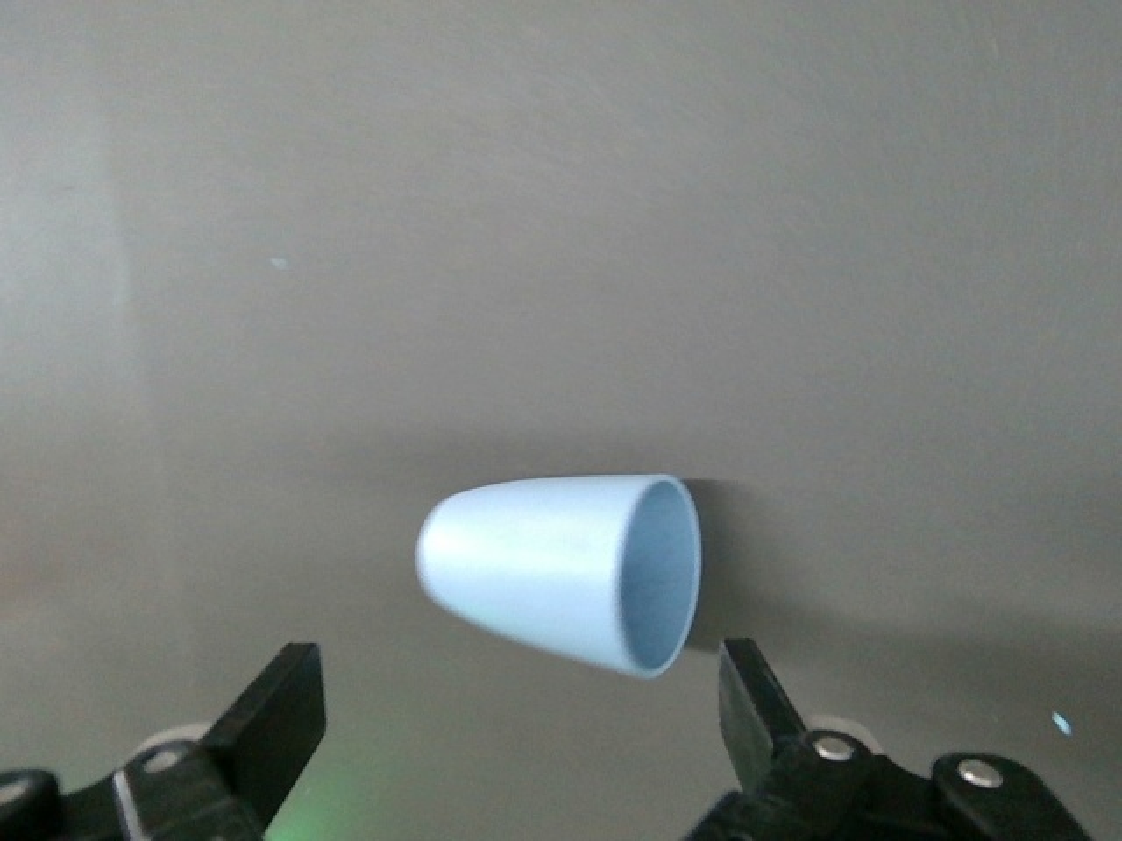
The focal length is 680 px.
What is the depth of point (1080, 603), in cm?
23.7
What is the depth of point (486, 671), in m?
0.364
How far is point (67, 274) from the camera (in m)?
0.461
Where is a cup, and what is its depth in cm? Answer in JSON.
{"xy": [579, 568], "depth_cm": 24.6}
